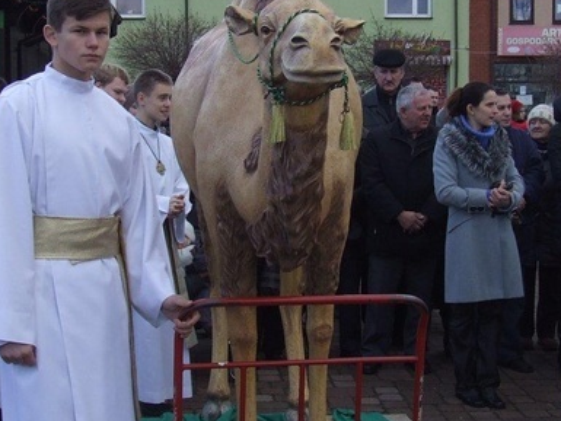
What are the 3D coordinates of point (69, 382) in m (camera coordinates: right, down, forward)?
(-0.81, 0.66, 3.71)

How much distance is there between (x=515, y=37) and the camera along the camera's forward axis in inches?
1331

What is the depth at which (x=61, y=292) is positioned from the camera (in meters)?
3.74

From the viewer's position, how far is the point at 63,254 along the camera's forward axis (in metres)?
3.80

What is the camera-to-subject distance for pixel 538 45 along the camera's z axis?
3376 centimetres

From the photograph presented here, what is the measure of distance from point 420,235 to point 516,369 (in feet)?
4.87

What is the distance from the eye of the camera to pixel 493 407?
6.72m

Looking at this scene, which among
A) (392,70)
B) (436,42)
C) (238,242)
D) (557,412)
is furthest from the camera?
(436,42)

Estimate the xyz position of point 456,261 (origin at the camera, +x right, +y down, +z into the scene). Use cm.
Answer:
(122, 35, 668)

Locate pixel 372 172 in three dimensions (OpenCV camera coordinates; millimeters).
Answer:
(702, -290, 7381)

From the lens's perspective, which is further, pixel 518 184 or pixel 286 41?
pixel 518 184

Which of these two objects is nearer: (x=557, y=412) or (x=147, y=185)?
(x=147, y=185)

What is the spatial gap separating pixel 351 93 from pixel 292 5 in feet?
3.10

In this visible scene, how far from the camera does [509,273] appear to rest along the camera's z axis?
668 cm

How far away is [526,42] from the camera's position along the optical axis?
33.8m

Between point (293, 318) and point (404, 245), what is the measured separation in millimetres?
2503

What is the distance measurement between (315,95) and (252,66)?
1.06 metres

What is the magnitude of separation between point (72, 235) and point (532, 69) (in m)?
31.5

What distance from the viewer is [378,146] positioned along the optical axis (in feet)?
24.4

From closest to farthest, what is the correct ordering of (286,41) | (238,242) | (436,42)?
(286,41), (238,242), (436,42)

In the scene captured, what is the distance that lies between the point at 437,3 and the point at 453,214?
2779cm

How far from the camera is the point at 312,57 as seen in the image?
3.55 metres

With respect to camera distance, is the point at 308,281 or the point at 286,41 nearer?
the point at 286,41
